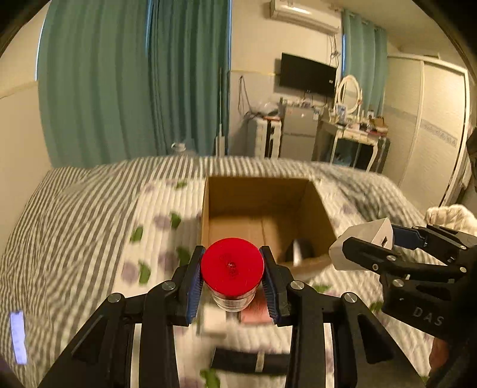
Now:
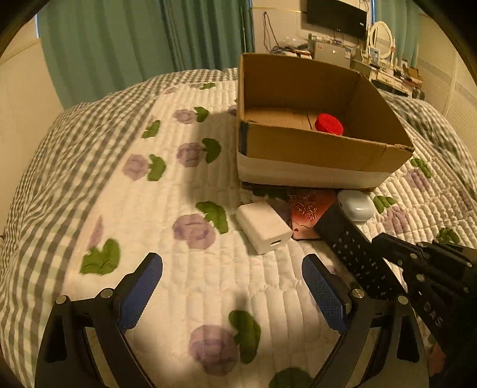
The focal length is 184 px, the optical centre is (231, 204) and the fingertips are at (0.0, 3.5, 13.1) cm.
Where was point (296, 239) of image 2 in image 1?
[244, 324]
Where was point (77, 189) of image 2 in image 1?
[90, 289]
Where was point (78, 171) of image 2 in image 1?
[87, 273]
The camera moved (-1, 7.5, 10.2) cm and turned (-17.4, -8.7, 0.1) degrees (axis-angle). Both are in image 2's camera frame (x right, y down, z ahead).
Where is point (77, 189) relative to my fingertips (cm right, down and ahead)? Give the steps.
Match in image 1: (90, 289)
Lens distortion: too large to triangulate
Depth by eye ≈ 14.7 cm
Right of the camera ≈ -16.7 cm
Down from the camera ≈ -1.6 cm
Offset = (right, down, depth) − fingertips = (-16.7, -1.6, 14.7) − (0.0, 3.5, 13.1) = (-16.7, -5.1, 1.6) cm
Between the fingers? no
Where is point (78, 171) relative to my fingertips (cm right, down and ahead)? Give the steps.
Match in image 1: (87, 273)
Lens distortion: too large to triangulate
Depth by eye ≈ 15.8 cm
Right of the camera ≈ -18.0 cm
Down from the camera ≈ -3.9 cm
Offset = (right, down, depth) − fingertips = (-18.0, -3.9, 15.8) − (0.0, 3.5, 13.1) = (-18.0, -7.4, 2.7) cm
Between the fingers? no
